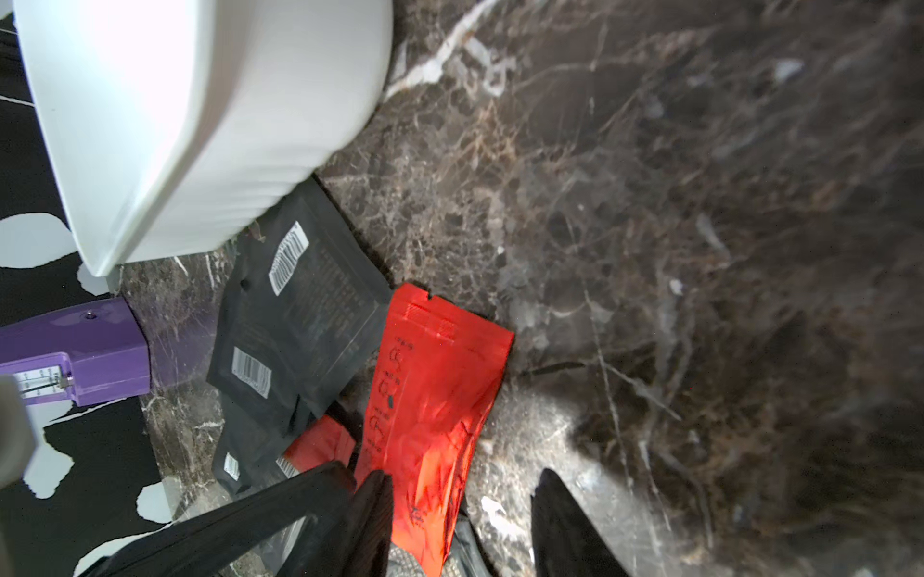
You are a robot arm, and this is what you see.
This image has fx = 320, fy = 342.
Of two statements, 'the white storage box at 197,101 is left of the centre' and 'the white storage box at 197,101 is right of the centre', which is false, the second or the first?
the second

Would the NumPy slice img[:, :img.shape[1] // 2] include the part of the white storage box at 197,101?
yes

